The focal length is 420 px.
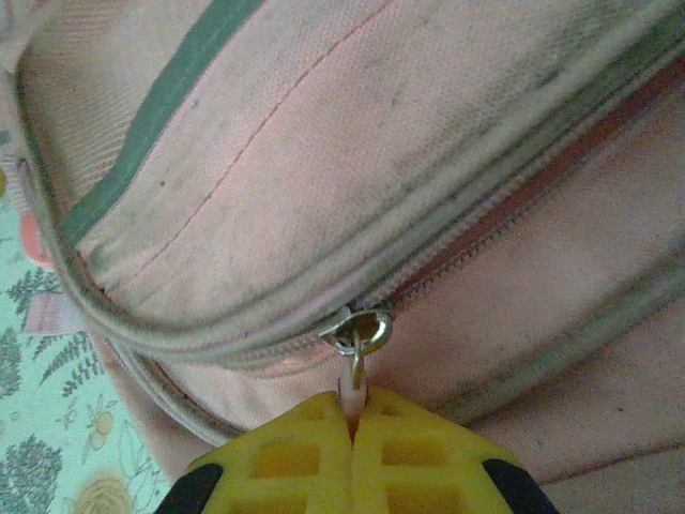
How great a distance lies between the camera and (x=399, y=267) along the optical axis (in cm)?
7.4

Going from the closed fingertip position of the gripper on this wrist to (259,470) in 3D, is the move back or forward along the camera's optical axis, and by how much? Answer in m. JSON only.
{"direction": "back", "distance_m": 0.027}

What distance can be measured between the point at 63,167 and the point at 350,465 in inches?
4.26

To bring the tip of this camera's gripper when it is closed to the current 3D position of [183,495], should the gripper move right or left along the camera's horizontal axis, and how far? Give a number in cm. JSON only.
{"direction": "left", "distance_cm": 2.3}

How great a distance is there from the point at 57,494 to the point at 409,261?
22.8cm

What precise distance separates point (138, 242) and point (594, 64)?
3.57 inches

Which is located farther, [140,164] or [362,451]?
[140,164]

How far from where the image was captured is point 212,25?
0.279 feet

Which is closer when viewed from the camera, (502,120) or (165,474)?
(502,120)

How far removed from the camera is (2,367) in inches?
9.79

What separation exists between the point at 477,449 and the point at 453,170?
0.145 ft

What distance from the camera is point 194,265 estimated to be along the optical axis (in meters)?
0.083

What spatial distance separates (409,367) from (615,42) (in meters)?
0.073

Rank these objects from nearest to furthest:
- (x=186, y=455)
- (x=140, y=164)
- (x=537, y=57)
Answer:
(x=537, y=57) < (x=140, y=164) < (x=186, y=455)

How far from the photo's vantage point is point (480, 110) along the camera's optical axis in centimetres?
6.5

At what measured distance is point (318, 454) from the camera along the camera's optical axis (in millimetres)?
68

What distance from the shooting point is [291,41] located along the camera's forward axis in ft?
0.247

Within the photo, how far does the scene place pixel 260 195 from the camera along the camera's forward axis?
0.252 ft

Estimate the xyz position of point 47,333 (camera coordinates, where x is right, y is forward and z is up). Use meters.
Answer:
(-0.176, 0.244, -0.045)

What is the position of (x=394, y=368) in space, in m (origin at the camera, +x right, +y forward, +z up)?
(0.012, 0.099, -0.027)

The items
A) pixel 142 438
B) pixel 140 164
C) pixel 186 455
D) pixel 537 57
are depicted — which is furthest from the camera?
pixel 142 438

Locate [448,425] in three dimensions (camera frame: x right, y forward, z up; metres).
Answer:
(0.018, 0.074, -0.030)

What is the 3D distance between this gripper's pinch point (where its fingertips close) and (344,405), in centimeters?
1.4

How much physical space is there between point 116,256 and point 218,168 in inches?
1.30

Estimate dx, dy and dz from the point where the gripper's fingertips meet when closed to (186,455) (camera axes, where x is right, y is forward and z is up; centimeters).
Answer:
(-6.4, 7.1, -4.3)

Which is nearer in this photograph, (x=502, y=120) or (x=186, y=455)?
(x=502, y=120)

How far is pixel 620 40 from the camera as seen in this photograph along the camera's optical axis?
0.061m
